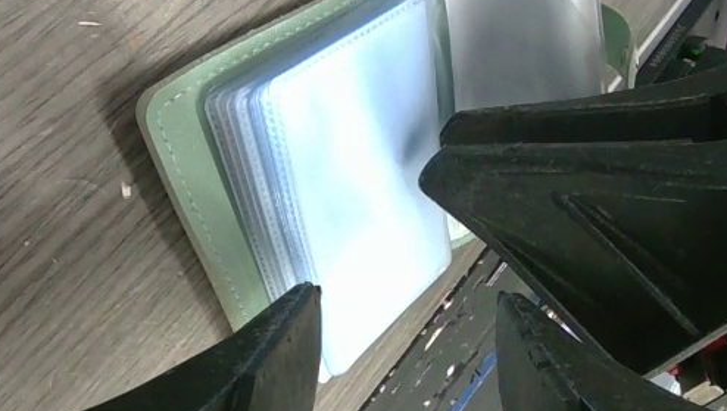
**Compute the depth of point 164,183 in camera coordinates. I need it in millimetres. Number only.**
132

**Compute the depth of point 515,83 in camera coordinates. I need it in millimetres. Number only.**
197

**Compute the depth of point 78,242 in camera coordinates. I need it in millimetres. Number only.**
130

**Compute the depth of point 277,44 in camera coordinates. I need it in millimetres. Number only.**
141

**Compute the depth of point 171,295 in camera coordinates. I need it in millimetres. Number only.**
150

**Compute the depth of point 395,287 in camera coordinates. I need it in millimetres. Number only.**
188

